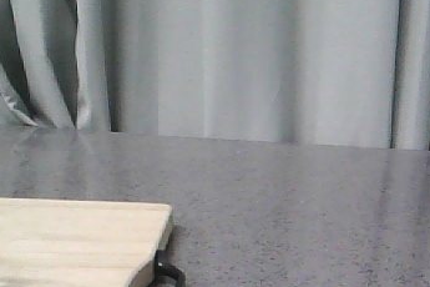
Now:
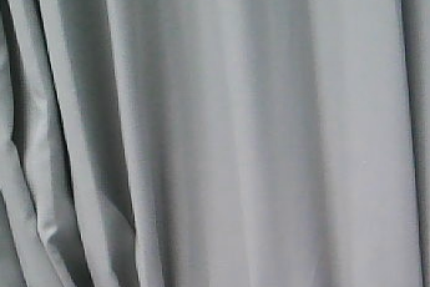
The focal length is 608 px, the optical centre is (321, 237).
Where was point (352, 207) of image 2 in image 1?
[326, 21]
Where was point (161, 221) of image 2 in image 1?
[108, 8]
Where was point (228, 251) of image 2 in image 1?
[183, 56]
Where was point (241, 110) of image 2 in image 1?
out of view
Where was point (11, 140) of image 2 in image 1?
out of view
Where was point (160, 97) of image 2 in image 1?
out of view
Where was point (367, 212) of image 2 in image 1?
[341, 29]
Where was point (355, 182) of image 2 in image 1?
out of view
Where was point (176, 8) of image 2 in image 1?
out of view
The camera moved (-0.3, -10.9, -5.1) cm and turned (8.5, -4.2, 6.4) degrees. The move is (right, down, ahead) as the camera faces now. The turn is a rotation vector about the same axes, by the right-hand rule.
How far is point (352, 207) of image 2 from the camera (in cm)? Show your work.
Match in image 1: (326, 21)
Lens distortion: small
Corrected for the turn = (326, 21) rotated by (-8.5, 4.2, -6.4) degrees = (351, 116)
Shift in y = 116 - 207 = -91 px
Pixels from centre = 116 - 237 = -121 px
Depth = (focal length · move down - pixels from centre · move ahead) / shift = (608 · (-10.9) - (-121) · (-5.1)) / (-91) = (-6627.2 - 617.1) / (-91) = -7244.3 / (-91) = 79.6 cm
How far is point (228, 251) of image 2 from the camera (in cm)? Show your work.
Match in image 1: (183, 56)
Lens distortion: small
Corrected for the turn = (183, 56) rotated by (-8.5, 4.2, -6.4) degrees = (219, 166)
Shift in y = 166 - 251 = -85 px
Pixels from centre = 166 - 237 = -71 px
Depth = (focal length · move down - pixels from centre · move ahead) / shift = (608 · (-10.9) - (-71) · (-5.1)) / (-85) = (-6627.2 - 362.1) / (-85) = -6989.3 / (-85) = 82.2 cm
